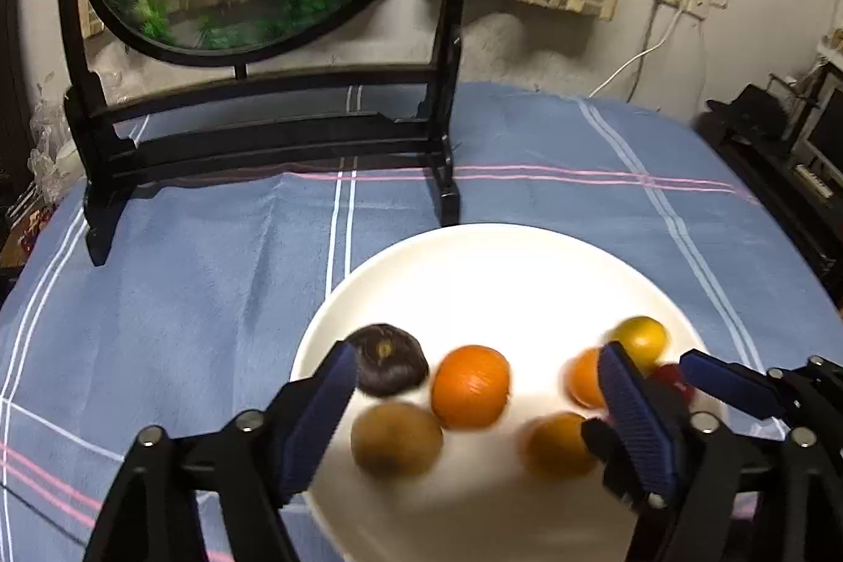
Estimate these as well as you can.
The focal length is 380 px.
Input: Is the orange at x=470, y=388 on the right-hand or left-hand side of the black stand at x=343, y=138 in this picture?
Output: right
Input: Compared to the blue cloth at x=185, y=330, which way vertically is the white plate at x=473, y=545 in the image, down or up?
Output: down
Input: Express, in the camera's frame, the shift needed to bring the white plate at x=473, y=545 to the location of the black stand at x=343, y=138: left/right, up/down, forward/back. Answer in mm. Count left and down and forward as positive.
Output: (+114, -242, +162)
Input: Compared to the orange at x=470, y=388, does the blue cloth at x=185, y=330 lie to the left or the right in this wrist-camera image?
Output: left
Input: Is the orange at x=470, y=388 a place that the black stand at x=343, y=138 reaches by moving closer to the camera or farther from the camera?
Output: closer
Input: Is the orange at x=470, y=388 more than 74 millimeters wide from edge to edge?
Output: nope
Input: With the orange at x=470, y=388 as the fixed target, is the white plate at x=473, y=545 moved down or up in the image?
Output: up
